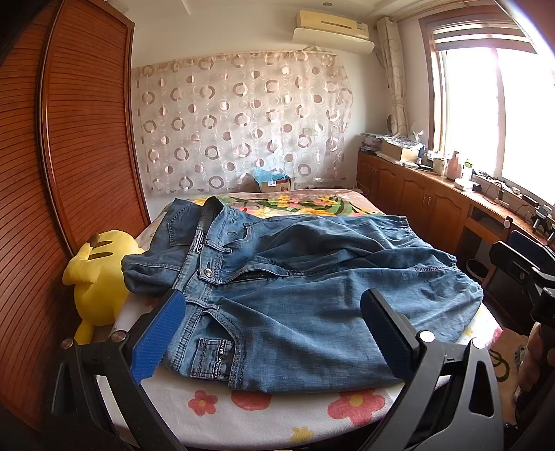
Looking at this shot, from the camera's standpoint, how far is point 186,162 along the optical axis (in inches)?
75.72

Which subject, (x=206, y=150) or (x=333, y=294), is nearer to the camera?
(x=333, y=294)

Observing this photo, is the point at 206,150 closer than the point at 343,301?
No

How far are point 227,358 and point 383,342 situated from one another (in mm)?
206

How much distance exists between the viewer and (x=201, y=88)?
1.613 metres

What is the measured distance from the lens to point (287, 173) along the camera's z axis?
7.014 feet

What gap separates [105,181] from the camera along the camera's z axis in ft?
2.494

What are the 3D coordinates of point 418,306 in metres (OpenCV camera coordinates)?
(0.240, 0.122, 0.276)

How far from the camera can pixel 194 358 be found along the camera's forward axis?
0.712 feet

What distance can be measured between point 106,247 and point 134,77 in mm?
2041

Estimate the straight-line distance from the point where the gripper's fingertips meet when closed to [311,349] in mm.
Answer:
142

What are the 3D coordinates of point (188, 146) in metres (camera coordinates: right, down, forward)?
(-0.826, -0.839, 1.855)

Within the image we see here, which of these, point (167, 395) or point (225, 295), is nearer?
point (167, 395)

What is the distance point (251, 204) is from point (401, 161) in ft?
4.331

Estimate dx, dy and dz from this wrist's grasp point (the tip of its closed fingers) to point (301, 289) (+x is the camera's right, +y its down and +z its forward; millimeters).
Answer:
(45, 55, 190)

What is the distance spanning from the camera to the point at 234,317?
275 millimetres

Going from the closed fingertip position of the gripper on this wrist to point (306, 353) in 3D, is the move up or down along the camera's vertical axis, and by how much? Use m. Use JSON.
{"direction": "down", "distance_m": 0.106}

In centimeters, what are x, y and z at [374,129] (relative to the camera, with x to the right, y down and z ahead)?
(114.6, -115.8, 201.8)

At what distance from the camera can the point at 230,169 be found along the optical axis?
6.677ft

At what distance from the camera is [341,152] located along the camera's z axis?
2.095 m

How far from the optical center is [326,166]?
7.038 feet

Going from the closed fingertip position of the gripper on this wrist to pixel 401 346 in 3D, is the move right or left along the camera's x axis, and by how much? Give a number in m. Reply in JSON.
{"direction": "right", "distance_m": 0.049}

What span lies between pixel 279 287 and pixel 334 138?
208.3 centimetres

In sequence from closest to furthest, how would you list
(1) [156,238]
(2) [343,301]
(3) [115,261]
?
(2) [343,301] → (1) [156,238] → (3) [115,261]

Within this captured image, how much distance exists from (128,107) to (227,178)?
126.4 cm

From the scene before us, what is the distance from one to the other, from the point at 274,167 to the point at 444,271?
6.418 feet

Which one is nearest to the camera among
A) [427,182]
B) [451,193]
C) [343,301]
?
[343,301]
